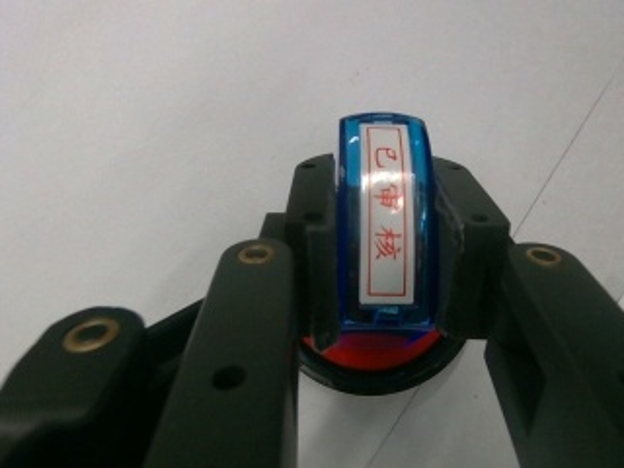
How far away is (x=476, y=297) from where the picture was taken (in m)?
0.087

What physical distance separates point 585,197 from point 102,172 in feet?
0.596

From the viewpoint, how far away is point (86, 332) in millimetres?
66

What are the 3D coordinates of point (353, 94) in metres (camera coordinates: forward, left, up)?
(0.170, -0.017, 0.056)

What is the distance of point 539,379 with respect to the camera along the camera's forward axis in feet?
0.227

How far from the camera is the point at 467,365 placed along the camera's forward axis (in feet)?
0.425

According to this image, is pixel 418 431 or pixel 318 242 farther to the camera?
pixel 418 431

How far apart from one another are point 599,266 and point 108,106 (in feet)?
0.650

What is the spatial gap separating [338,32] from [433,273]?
0.131m

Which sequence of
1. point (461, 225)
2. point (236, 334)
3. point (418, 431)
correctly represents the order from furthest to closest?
point (418, 431), point (461, 225), point (236, 334)

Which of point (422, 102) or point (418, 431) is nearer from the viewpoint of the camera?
point (418, 431)

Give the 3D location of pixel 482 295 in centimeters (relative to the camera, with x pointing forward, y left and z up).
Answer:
(8.7, -3.6, -1.3)

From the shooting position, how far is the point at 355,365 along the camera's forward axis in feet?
0.404

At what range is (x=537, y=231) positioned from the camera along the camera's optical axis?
0.464ft

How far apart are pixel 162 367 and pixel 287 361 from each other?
26 mm

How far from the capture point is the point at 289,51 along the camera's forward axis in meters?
0.182

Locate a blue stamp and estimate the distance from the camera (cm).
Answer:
[385, 221], 9.6 cm

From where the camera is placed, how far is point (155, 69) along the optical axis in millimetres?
187
